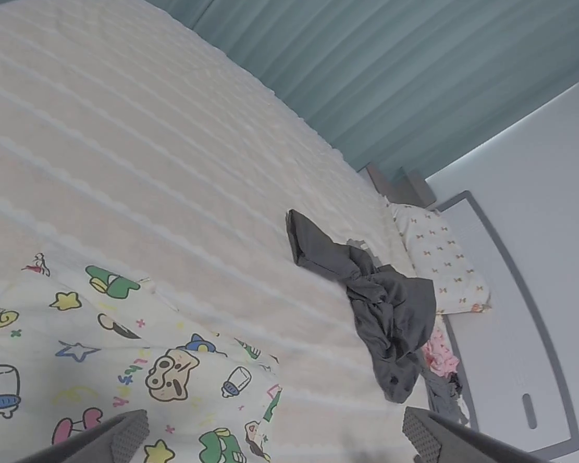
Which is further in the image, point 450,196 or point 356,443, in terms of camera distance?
point 450,196

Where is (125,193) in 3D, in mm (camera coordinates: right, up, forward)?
(-210, 56, 317)

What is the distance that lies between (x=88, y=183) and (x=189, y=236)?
14.9 centimetres

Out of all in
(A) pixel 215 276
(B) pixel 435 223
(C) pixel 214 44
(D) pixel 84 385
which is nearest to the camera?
(D) pixel 84 385

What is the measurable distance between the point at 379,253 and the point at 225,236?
671mm

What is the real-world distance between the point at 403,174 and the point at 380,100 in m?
0.611

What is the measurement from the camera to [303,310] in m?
0.445

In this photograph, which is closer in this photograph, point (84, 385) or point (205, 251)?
point (84, 385)

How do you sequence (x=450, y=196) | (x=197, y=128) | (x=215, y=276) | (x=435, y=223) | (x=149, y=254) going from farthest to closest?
(x=450, y=196), (x=435, y=223), (x=197, y=128), (x=215, y=276), (x=149, y=254)

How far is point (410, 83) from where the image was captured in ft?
4.517

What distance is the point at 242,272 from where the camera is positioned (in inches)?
15.55

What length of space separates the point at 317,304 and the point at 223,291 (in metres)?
0.205

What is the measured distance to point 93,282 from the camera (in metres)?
0.195

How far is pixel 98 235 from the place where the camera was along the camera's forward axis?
0.849 ft

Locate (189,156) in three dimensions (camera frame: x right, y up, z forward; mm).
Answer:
(-172, 136, 459)

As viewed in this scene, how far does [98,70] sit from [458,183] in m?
1.929

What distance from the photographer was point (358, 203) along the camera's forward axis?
1.075 metres

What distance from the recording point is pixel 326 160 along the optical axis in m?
1.093

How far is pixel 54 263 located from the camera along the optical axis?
0.603ft

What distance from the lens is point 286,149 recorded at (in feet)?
2.682

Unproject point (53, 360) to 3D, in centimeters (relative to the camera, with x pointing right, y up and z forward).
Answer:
(-15.5, -7.8, 12.5)

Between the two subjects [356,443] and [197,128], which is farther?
[197,128]

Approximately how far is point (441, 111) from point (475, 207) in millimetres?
612
